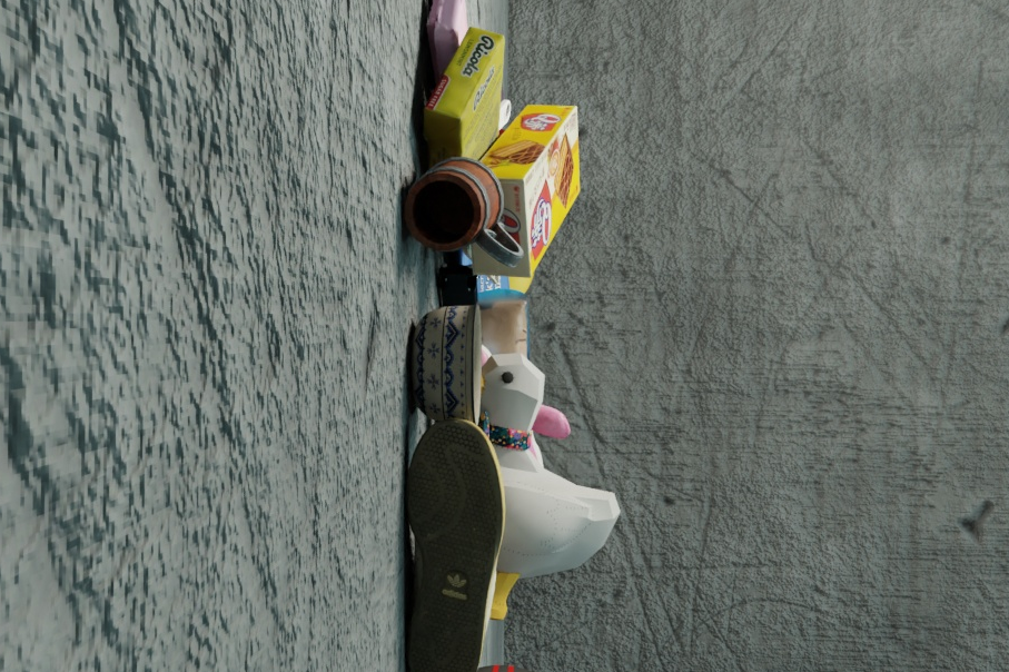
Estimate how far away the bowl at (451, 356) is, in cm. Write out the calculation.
Opposite edges: (448, 305), (446, 420)
Actual size ≈ 10.5 cm
Apparent size = √((448 - 446)² + (420 - 305)²) = 115 px
Focal length ≈ 1020 px
Distance from the camera = focal length × actual size / apparent size = 1020 × 10.5 / 115 = 93.1 cm
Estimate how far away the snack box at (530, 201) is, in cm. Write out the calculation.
Opposite edges: (538, 104), (518, 277)
Actual size ≈ 18.6 cm
Apparent size = √((538 - 518)² + (277 - 104)²) = 174 px
Distance from the camera = focal length × actual size / apparent size = 1020 × 18.6 / 174 = 109.0 cm
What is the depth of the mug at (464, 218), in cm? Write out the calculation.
Opposite edges: (409, 187), (524, 256)
Actual size ≈ 11.9 cm
Apparent size = √((524 - 409)² + (256 - 187)²) = 134 px
Distance from the camera = focal length × actual size / apparent size = 1020 × 11.9 / 134 = 90.6 cm
